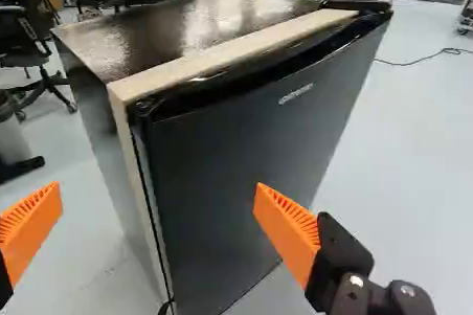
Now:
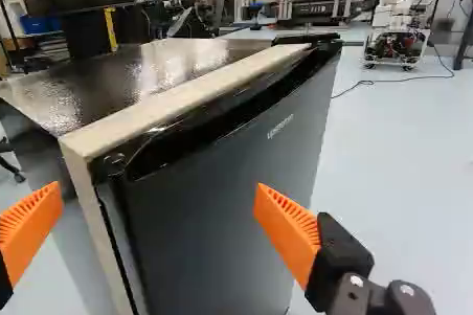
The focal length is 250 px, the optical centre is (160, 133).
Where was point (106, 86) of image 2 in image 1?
[150, 38]
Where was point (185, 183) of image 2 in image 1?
[194, 129]
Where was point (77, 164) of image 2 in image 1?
[118, 106]
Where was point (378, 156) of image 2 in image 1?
[434, 136]
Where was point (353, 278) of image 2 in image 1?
on the gripper
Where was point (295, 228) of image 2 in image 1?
on the gripper
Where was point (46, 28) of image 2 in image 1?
out of view
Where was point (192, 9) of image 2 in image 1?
out of view
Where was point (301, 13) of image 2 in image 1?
out of view
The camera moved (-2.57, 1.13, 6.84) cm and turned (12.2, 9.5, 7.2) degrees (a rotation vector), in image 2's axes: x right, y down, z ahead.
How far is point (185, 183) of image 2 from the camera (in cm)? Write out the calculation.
In image 1: (194, 129)
Lens distortion: small
Without the rotation = (194, 129) rotated by (-12.2, -9.5, -7.2) degrees = (155, 181)
Shift in x = 155 - 185 = -30 px
Pixels from centre = 155 - 160 = -5 px
Depth = (focal length * move right - pixels from centre * move ahead) / shift = (250 * (-2.57) - (-5) * 6.84) / (-30) = (-642.5 - (-34.2)) / (-30) = -608.3 / (-30) = 20.3 cm
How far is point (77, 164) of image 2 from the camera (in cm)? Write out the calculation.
In image 1: (118, 106)
Lens distortion: small
Without the rotation = (118, 106) rotated by (-12.2, -9.5, -7.2) degrees = (74, 168)
Shift in y = 168 - 164 = 4 px, too small to triangulate
Depth by eye: about 19.7 cm
